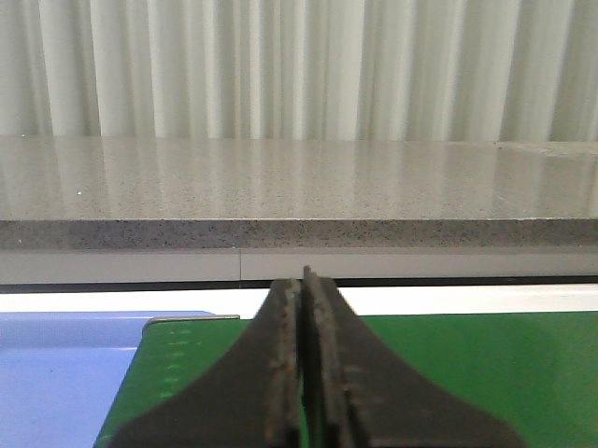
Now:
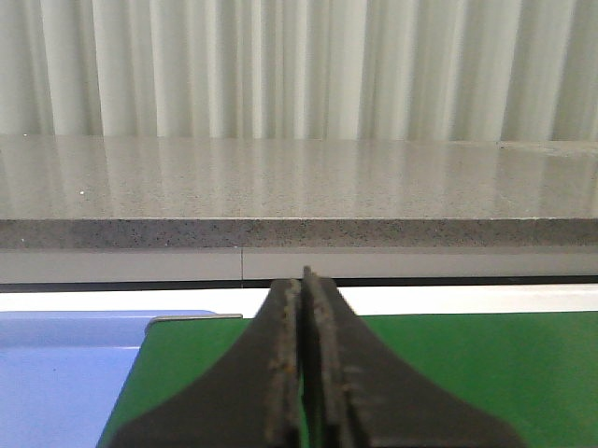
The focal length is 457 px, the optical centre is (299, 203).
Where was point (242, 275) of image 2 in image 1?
[240, 276]
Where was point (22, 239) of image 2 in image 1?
[20, 240]
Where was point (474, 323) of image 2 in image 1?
[471, 323]
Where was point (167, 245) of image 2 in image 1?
[165, 245]
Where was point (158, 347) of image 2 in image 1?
[155, 348]
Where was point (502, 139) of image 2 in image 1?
[500, 140]
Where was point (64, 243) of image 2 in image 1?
[62, 243]
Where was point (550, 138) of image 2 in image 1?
[549, 139]
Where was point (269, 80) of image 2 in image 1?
[267, 81]
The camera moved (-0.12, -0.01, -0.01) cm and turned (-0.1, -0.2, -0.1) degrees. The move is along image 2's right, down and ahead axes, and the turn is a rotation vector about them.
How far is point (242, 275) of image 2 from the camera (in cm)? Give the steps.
Same point in image 1: (240, 276)
Lens distortion: small
Without the rotation = (240, 276) rotated by (0.1, 0.2, 0.1) degrees = (242, 275)
Parallax in x = 242 - 242 = 0 px, too small to triangulate
Depth ~ 58.7 cm
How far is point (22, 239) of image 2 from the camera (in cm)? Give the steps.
Same point in image 1: (20, 240)
Lens distortion: small
Without the rotation = (20, 240) rotated by (0.1, 0.2, 0.1) degrees = (22, 239)
Parallax in x = 22 - 22 = 0 px, too small to triangulate
Depth ~ 54.5 cm
